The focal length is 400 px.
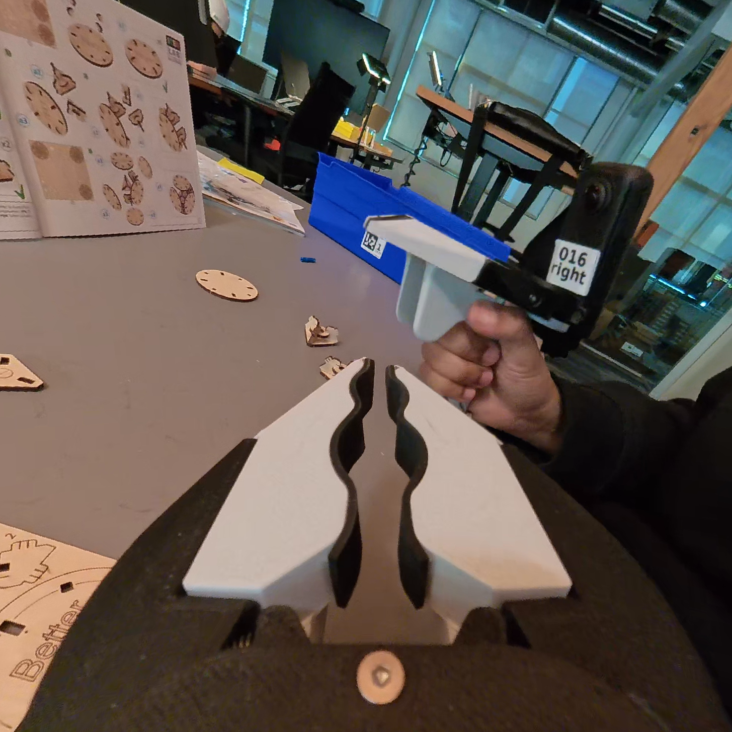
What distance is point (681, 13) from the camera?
3877mm

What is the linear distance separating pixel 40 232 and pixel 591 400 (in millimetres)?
458

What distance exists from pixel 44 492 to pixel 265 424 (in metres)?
0.11

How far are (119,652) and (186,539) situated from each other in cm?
1.9

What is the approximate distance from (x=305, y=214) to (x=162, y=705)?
0.76 meters

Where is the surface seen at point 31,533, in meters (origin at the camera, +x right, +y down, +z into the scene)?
(-0.120, 0.062, 0.147)

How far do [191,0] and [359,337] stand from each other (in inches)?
14.85

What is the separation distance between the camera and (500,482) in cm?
8.1

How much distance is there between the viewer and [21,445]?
0.587ft

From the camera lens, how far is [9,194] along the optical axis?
1.006 feet

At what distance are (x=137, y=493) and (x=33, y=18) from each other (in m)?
0.34

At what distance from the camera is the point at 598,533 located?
0.07 metres

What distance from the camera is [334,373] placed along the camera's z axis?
31.7 cm

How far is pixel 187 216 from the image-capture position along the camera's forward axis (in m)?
0.46

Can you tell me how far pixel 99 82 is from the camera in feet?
1.17

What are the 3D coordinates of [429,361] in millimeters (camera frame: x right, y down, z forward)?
(47, -1, 283)

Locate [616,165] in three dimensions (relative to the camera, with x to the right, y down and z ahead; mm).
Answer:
(156, -121, 251)

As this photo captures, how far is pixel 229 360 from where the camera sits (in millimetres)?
291
